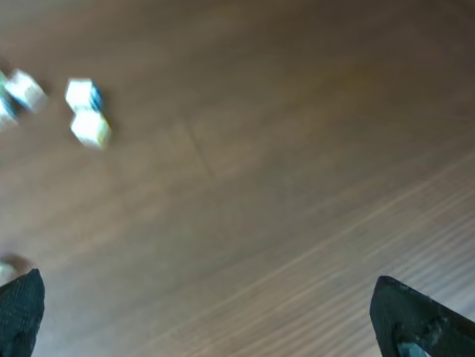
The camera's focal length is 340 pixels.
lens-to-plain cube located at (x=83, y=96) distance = 43.3 cm.
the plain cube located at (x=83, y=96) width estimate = 4.1 cm.
